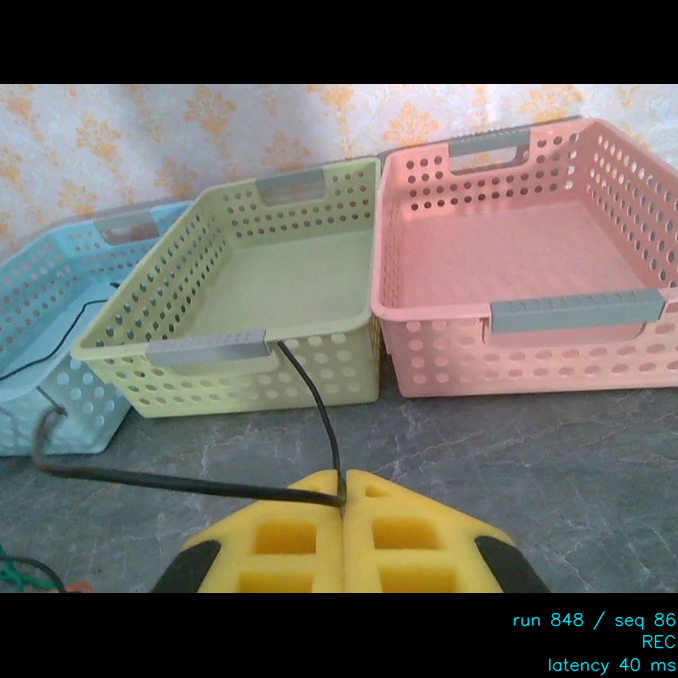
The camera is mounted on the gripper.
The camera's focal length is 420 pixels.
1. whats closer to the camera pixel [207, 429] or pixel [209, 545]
Should be pixel [209, 545].
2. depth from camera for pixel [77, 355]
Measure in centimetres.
It's 26.9 centimetres away.
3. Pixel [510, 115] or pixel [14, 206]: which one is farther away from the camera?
Farther: pixel [14, 206]
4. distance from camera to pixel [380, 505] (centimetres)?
Approximately 7.4 centimetres.
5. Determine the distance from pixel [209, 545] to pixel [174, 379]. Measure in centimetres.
Estimated: 24.4 centimetres.
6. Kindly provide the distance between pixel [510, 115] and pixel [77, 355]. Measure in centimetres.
Straight line: 45.4 centimetres.
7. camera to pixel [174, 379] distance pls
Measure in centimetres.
The depth is 28.7 centimetres.
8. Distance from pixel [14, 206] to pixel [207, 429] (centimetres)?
approx 47.6 centimetres
